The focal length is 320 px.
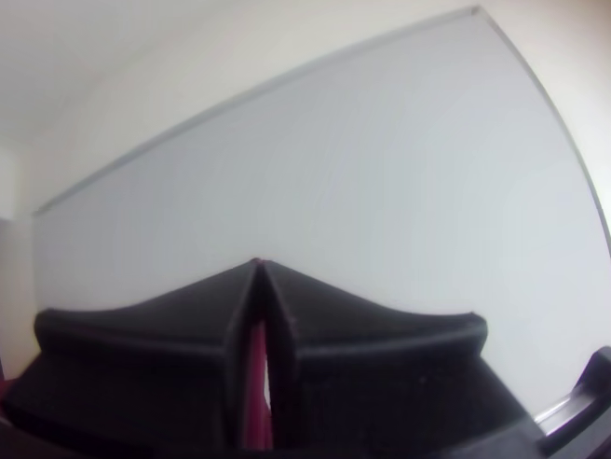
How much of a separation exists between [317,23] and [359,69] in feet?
0.629

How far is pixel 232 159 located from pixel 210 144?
84 mm

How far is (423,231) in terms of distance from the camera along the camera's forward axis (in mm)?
676

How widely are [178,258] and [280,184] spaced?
0.320 meters

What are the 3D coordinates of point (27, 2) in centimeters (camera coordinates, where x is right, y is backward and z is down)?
(-74.2, -44.2, -59.2)

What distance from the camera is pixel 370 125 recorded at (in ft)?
2.396

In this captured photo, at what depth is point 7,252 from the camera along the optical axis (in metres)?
0.913

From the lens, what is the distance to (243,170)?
771mm

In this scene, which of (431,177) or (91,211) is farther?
(91,211)

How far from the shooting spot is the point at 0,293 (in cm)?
89.1

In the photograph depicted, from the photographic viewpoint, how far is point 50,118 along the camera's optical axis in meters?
0.879

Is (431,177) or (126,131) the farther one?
(126,131)

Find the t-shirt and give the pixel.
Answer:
(257,390)

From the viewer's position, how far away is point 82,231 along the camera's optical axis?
836 mm

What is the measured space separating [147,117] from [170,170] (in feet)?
0.643

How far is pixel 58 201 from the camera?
2.879 ft

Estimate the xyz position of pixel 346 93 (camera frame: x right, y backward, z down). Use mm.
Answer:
(109, -752, -336)

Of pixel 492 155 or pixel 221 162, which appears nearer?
pixel 492 155
